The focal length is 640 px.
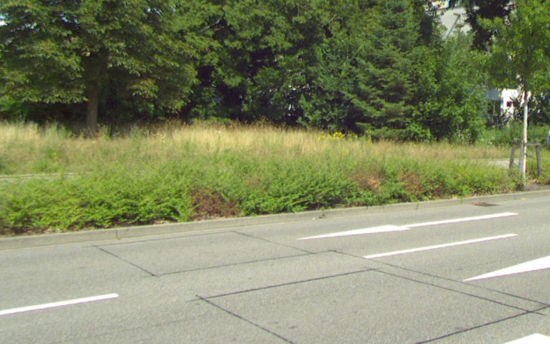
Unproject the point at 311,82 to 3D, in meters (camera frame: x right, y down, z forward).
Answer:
(1.82, -4.21, 31.37)

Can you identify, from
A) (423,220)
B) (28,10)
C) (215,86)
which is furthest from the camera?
(215,86)

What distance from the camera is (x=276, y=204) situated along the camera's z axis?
10776 mm

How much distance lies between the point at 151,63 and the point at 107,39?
1.85 metres

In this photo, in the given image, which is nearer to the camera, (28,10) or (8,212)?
(8,212)

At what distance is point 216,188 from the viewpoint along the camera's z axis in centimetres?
1036

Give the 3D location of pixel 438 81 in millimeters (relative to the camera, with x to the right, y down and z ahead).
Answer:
(6992, -3706, 26772)

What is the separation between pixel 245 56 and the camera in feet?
100

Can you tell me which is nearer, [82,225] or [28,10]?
[82,225]

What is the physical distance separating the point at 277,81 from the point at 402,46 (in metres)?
6.07

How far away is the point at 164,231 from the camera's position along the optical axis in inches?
378

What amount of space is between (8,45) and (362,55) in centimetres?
1600

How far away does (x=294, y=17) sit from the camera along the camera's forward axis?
2832 centimetres

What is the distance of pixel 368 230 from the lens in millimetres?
9604

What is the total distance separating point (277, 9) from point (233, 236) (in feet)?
77.6

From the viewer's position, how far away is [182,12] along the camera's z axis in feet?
95.0

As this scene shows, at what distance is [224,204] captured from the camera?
1045cm

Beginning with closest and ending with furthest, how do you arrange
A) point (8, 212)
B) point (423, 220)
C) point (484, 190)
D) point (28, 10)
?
point (8, 212) < point (423, 220) < point (484, 190) < point (28, 10)

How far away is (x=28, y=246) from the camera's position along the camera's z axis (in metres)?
8.50

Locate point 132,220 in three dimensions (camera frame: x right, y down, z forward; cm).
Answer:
(-206, 67, 976)

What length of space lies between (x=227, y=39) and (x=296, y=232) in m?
19.7

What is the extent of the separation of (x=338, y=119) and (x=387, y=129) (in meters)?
4.14

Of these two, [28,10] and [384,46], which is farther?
[384,46]
